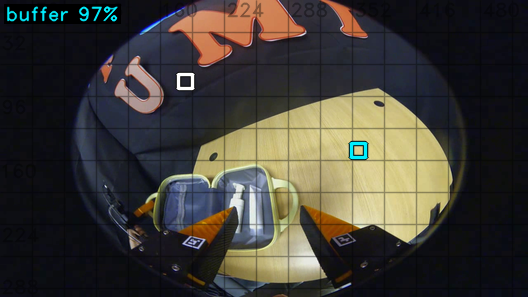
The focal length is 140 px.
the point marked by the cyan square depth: 34.9 cm
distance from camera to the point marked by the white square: 32.4 cm
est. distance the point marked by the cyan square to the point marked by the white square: 62.6 cm
